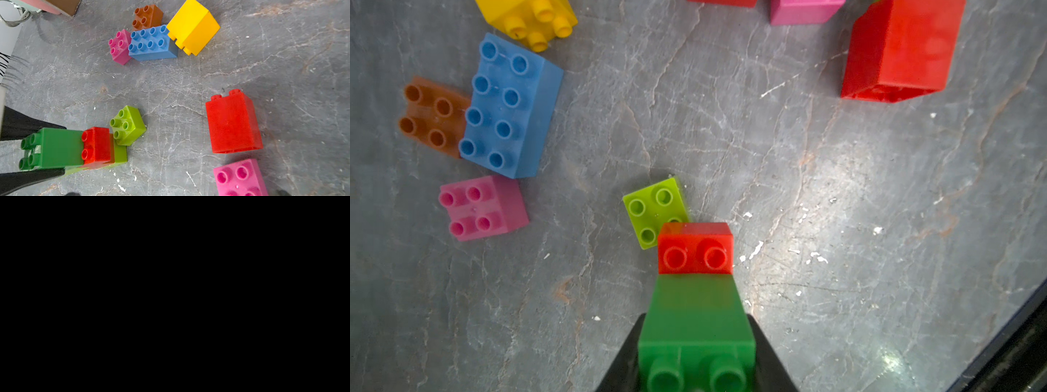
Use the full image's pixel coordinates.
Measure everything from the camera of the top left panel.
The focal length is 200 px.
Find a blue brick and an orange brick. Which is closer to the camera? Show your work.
Blue brick: at (153, 42), depth: about 23.1 cm
Orange brick: at (147, 17), depth: about 25.4 cm
Comparison: 23.1 < 25.4
Answer: blue brick
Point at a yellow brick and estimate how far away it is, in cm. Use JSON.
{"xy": [193, 25], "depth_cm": 19.3}
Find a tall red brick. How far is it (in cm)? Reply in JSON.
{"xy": [233, 123], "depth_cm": 15.0}
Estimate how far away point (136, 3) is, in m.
0.31
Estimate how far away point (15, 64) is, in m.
0.54
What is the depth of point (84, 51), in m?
0.36
